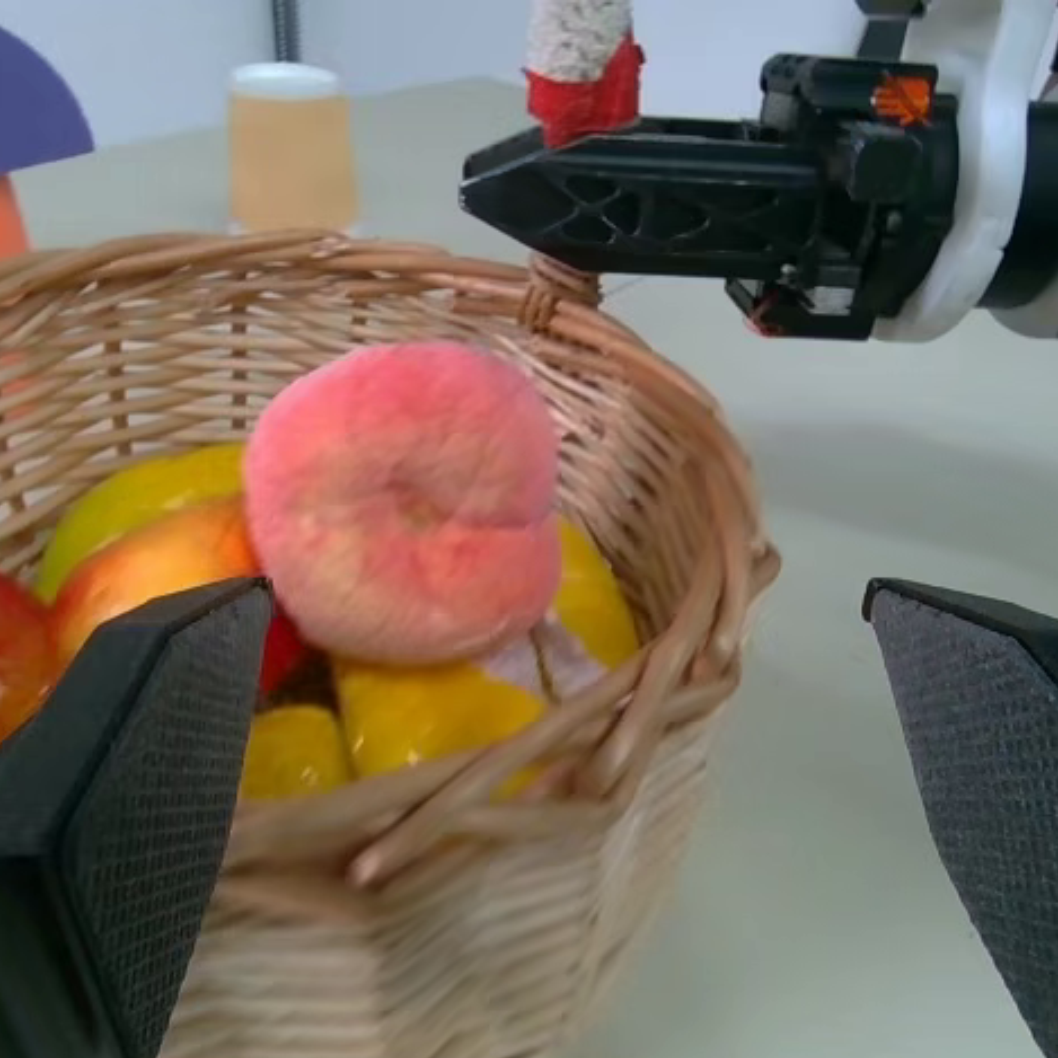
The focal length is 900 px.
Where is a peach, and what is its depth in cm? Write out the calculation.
Location: (402, 468)
Opposite edges: (398, 346), (404, 662)
Span in the image = √((404 - 398)² + (662 - 346)²) = 316 px
Actual span ≈ 6.0 cm
Distance from the camera = focal length × actual span / span in the image = 900 × 6.0 / 316 = 17.1 cm
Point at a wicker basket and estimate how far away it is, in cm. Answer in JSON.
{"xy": [411, 923], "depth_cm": 11.3}
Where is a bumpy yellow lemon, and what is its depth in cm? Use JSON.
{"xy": [140, 495], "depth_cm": 24.7}
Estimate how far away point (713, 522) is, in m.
0.165
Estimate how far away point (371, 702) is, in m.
0.184
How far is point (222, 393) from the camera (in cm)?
25.7
